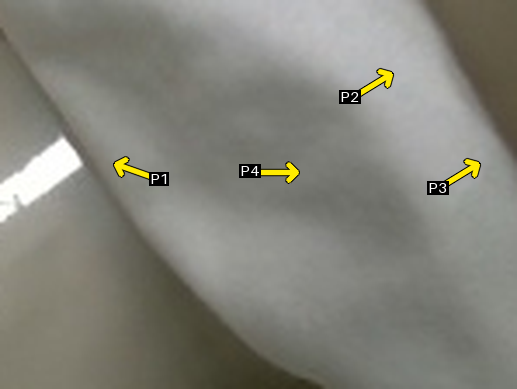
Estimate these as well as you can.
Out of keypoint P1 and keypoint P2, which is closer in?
keypoint P2

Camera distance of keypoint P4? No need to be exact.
approximately 94 mm

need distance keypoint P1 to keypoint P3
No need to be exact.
approximately 51 mm

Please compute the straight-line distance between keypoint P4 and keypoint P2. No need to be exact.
approximately 16 mm

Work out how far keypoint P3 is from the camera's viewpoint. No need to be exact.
approximately 88 mm

